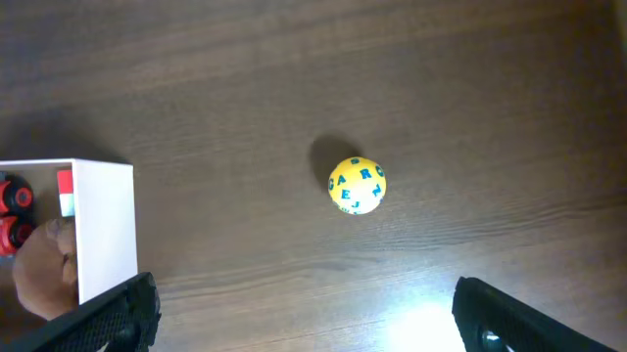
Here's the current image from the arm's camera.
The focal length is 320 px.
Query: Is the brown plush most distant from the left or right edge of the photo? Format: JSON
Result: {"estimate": "right"}
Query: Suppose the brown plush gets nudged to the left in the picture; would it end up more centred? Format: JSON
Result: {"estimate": "no"}
